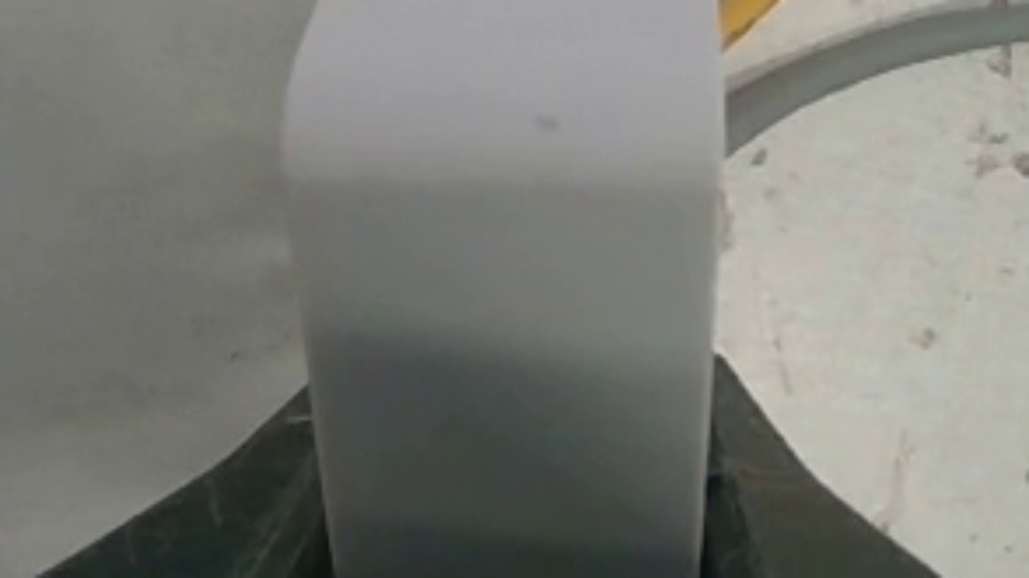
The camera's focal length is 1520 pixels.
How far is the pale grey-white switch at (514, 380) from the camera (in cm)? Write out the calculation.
Real size ≈ 2.2 cm
Edges: (309, 380), (712, 380)
Size in pixels = 712 - 309 = 403 px
Distance from the camera = focal length × real size / size in pixels = 1520 × 2.2 / 403 = 8.3 cm
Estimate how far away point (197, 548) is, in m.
0.09
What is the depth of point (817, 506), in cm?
10.1
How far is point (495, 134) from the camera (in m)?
0.07
